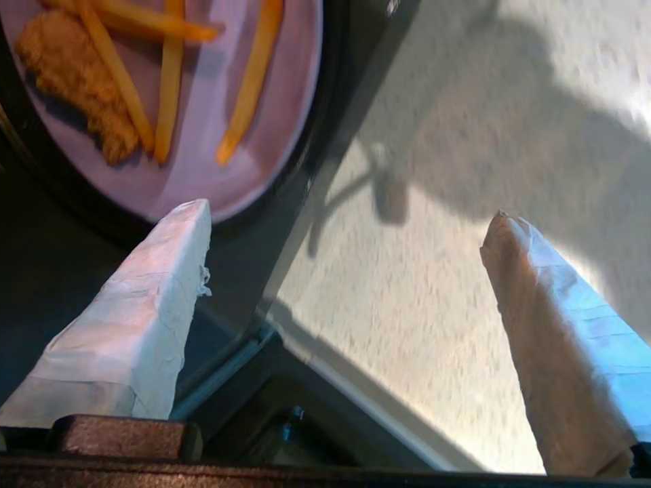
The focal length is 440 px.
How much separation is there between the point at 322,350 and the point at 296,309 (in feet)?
0.120

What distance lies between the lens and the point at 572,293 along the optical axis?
3.82 inches

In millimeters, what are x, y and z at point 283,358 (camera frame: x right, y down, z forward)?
(-32, 87, 327)

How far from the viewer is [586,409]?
81 mm

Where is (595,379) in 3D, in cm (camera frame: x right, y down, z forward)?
(4.9, 2.5, 8.0)

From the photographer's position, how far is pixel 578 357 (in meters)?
0.085

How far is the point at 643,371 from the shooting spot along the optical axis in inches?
3.19

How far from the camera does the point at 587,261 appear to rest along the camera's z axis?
0.221 meters

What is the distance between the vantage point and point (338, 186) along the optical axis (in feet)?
0.867

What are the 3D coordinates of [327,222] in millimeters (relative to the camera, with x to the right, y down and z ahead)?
(1, -14, 279)

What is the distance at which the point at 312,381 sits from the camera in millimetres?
325

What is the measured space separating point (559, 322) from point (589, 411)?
19 mm

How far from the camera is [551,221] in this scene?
219 mm

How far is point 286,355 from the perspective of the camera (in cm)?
33.0
